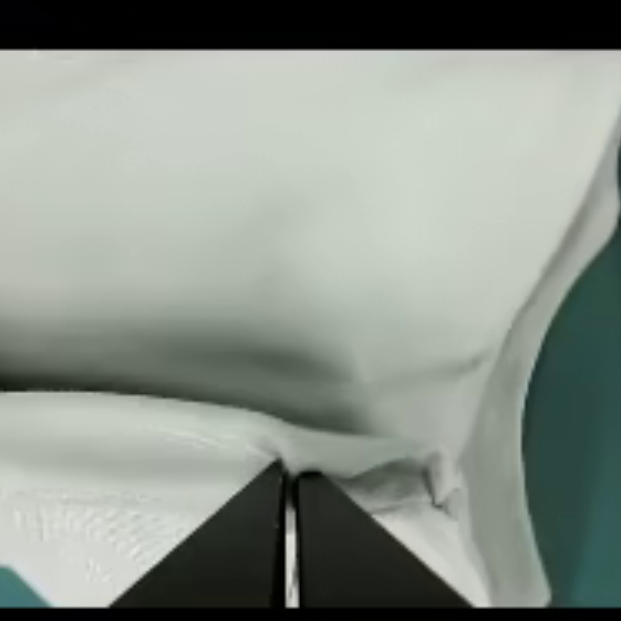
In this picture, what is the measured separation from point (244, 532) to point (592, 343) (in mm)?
155

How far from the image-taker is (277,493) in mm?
145

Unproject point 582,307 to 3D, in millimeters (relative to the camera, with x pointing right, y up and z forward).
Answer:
(82, 1, 238)

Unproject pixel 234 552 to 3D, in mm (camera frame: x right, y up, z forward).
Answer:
(-12, -38, 117)

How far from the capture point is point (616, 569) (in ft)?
0.837

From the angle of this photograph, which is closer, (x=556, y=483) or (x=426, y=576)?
(x=426, y=576)

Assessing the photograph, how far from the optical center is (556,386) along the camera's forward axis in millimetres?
240

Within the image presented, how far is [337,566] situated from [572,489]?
160 mm

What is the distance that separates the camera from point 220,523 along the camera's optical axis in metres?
0.129

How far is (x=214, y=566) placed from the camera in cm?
11.2

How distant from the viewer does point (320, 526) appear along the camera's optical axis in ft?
0.426

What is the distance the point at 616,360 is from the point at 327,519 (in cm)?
14.5

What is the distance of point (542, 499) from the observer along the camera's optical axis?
24.7 cm

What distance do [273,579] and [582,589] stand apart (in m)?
0.168

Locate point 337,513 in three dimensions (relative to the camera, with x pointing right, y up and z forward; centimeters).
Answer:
(0.5, -3.6, 13.4)

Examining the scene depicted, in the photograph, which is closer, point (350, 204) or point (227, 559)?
point (227, 559)

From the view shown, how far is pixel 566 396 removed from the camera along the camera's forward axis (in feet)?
0.795

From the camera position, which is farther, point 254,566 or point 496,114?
point 496,114

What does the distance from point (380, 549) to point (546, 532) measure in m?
0.150

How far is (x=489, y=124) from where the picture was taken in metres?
0.206

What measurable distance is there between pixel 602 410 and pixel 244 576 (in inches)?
6.70
